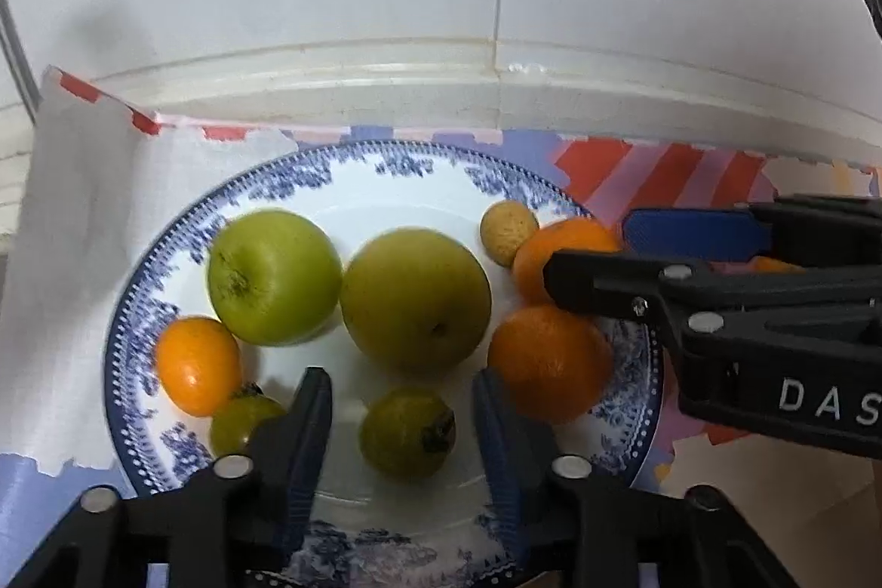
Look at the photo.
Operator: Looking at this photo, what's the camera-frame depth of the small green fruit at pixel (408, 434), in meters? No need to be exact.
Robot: That's 0.12 m.
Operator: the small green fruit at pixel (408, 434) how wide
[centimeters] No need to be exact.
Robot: Maybe 3 cm.
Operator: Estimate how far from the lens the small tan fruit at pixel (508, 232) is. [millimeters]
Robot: Estimated at 188 mm.
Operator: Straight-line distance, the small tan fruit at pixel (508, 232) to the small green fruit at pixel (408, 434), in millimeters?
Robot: Estimated: 99 mm.
